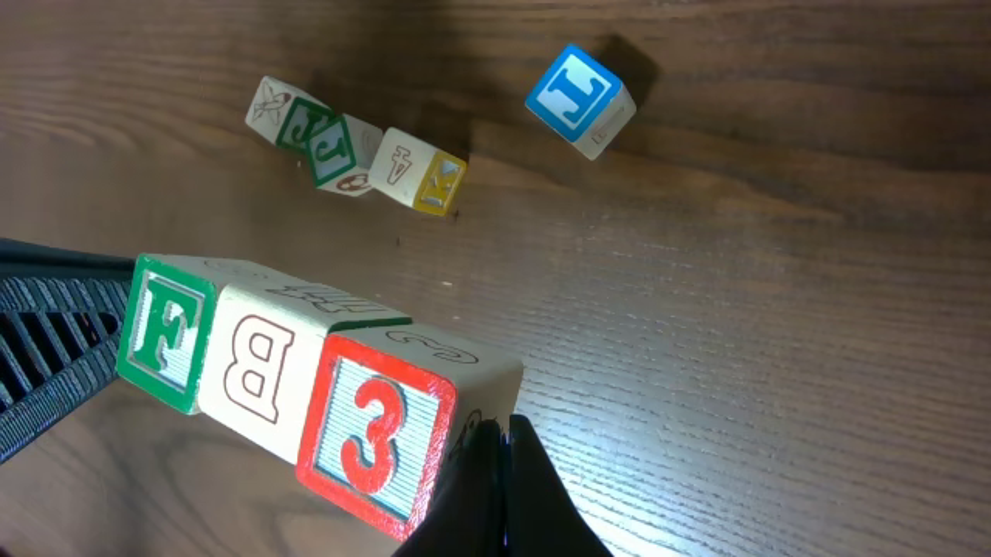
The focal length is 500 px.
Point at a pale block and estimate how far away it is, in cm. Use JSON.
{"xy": [414, 381], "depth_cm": 8.4}
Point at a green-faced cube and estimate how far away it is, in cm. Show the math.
Position in the image: (342, 146)
Endpoints: (333, 190), (350, 116)
Apparent size = sqrt((350 - 333)**2 + (190 - 116)**2) = 76 px
Actual size ~ 3.8 cm
Distance = focal length * actual size / apparent size = 500 * 3.8 / 76 = 25.0 cm
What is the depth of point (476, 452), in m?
0.08
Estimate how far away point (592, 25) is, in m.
0.23
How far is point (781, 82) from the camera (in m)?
0.19
